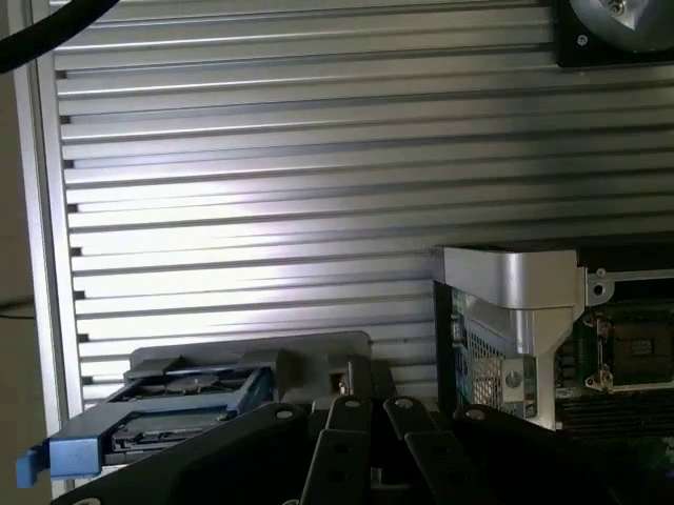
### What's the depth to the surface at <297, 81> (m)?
0.373

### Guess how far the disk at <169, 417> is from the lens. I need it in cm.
25.3

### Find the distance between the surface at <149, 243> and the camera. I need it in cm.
37.8

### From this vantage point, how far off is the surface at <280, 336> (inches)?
15.0

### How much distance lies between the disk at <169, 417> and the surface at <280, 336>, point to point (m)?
0.141

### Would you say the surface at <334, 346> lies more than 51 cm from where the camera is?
No

